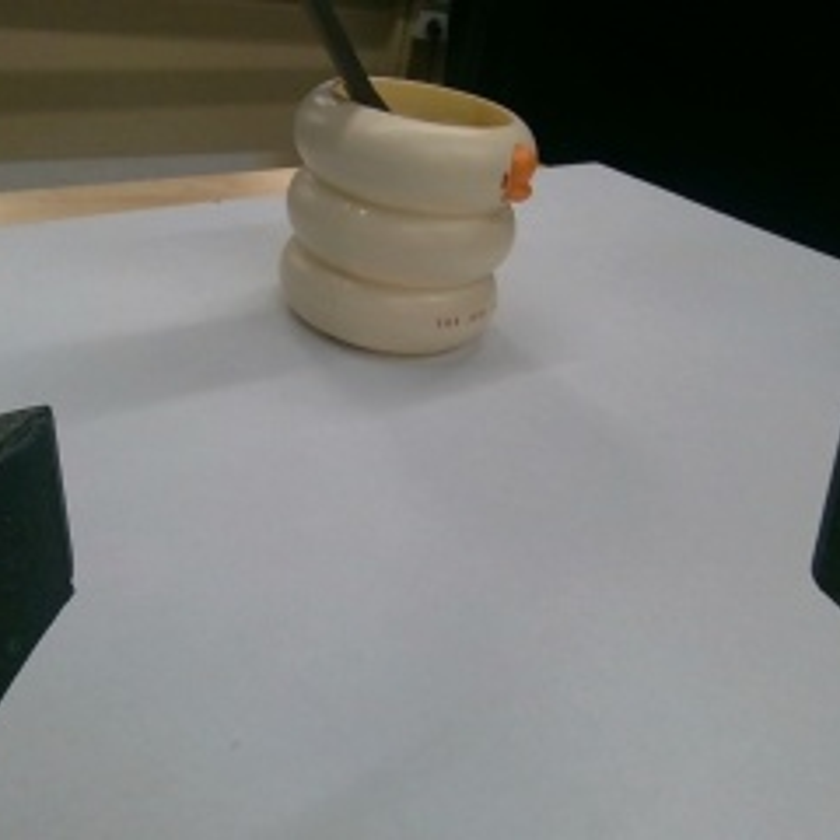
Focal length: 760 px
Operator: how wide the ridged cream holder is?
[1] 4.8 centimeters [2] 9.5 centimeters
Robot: 2
